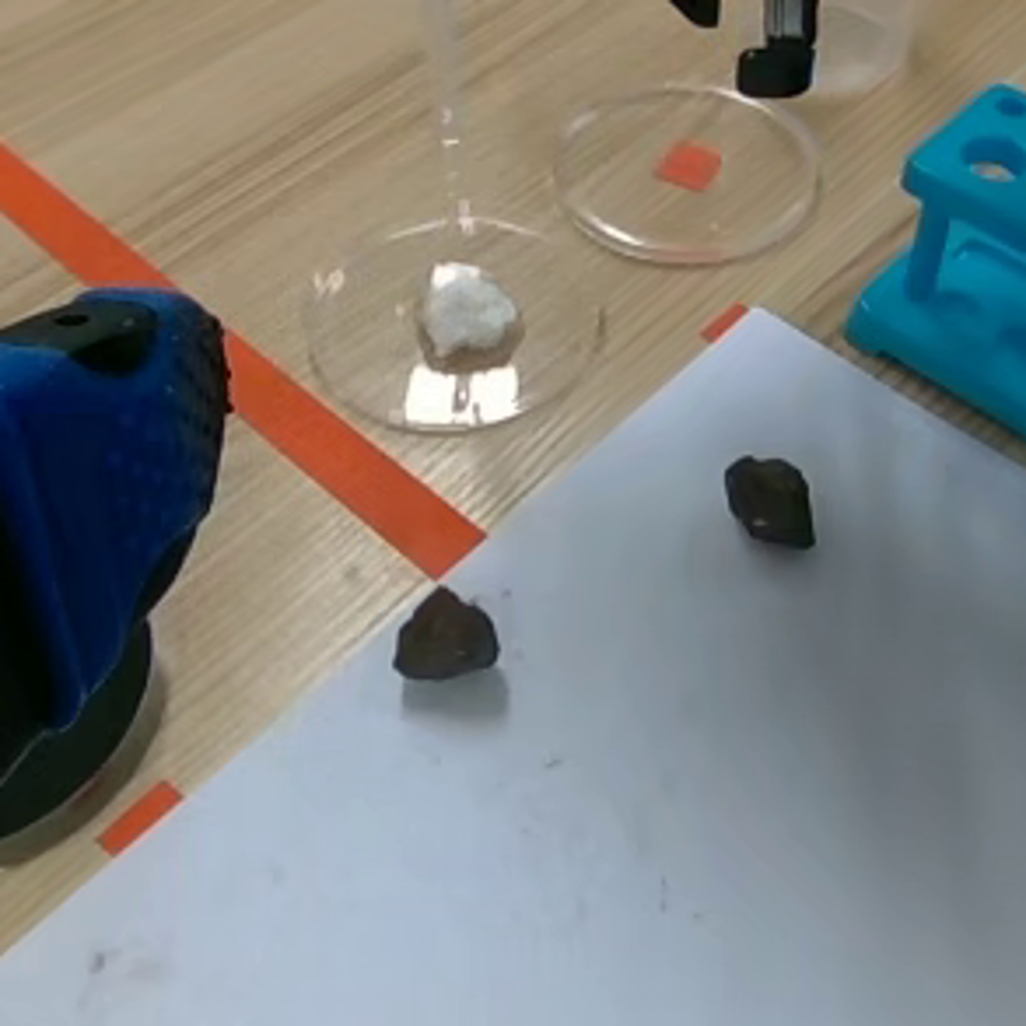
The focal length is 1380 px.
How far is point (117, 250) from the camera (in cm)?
45.6
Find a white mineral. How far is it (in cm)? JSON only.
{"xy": [474, 313], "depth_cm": 42.2}
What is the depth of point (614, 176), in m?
0.481
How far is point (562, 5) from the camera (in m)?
0.552
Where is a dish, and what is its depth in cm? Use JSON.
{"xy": [544, 348], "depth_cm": 42.5}
